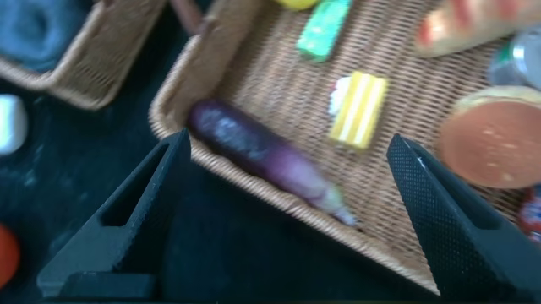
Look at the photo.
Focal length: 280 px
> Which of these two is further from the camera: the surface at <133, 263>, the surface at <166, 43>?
For the surface at <133, 263> versus the surface at <166, 43>, the deeper object is the surface at <166, 43>.
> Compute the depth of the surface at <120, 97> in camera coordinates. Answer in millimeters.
The picture puts the surface at <120, 97> at a depth of 299 millimetres.
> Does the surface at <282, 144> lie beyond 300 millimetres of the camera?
No
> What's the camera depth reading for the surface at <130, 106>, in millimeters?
Measured from the camera, the surface at <130, 106> is 296 millimetres away.
